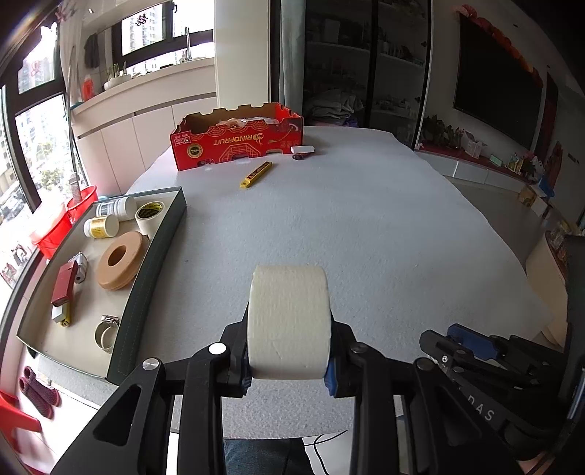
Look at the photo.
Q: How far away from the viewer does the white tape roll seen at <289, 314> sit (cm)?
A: About 7.8 centimetres.
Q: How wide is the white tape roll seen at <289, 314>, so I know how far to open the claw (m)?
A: The white tape roll seen at <289, 314>: about 0.030 metres.
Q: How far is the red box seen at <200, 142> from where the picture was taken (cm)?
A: 41.0 centimetres from the camera.
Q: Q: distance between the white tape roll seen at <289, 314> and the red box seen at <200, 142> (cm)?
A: About 45.3 centimetres.
